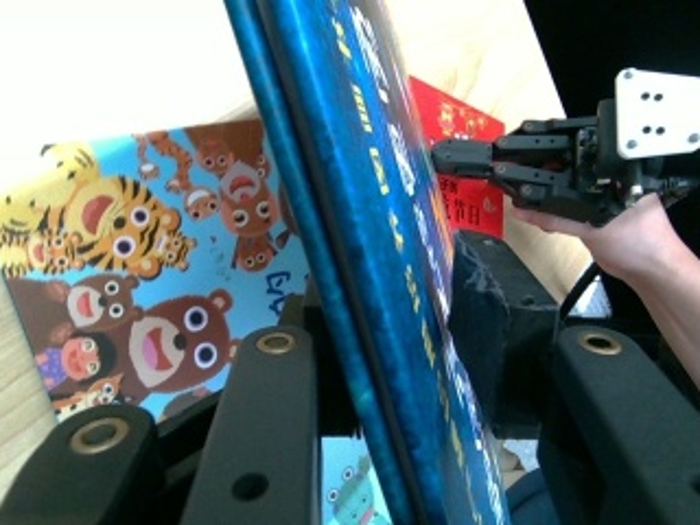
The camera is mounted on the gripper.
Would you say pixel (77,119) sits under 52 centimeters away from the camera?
Yes

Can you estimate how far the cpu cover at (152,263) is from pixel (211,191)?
Not in the image

